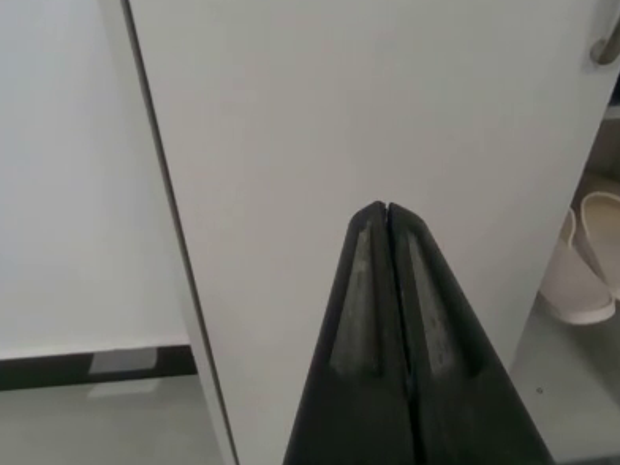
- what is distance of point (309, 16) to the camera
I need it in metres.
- 0.269 m.
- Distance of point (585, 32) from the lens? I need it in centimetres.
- 28.3 cm.
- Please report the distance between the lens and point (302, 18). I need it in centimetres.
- 26.9 cm.
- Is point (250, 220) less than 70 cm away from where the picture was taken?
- Yes.
